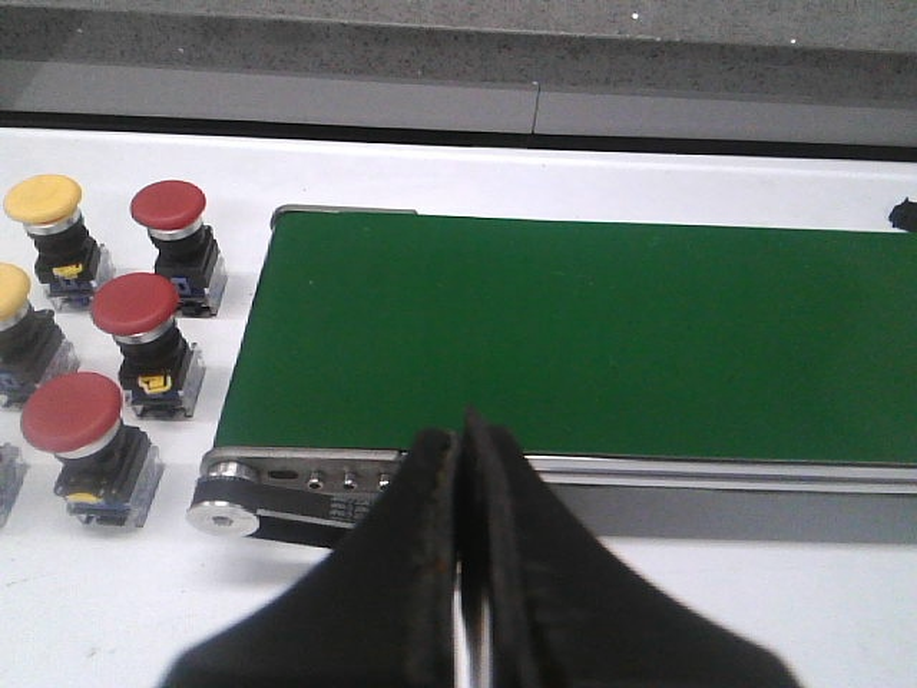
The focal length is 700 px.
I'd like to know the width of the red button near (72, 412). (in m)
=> about 0.038 meters
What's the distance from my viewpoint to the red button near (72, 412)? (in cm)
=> about 28.9 centimeters
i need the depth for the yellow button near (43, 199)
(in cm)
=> about 37.4 centimeters
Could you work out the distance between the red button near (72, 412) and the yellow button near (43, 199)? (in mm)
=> about 145 millimeters
